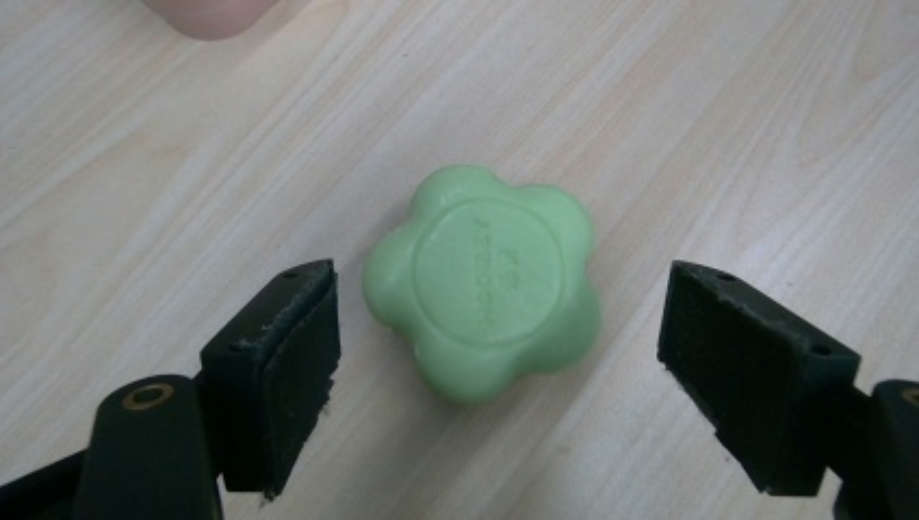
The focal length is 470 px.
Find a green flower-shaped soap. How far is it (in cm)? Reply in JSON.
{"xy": [477, 287], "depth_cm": 11.8}
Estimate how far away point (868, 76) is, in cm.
17.2
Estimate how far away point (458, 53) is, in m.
0.173
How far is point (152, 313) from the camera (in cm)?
15.2
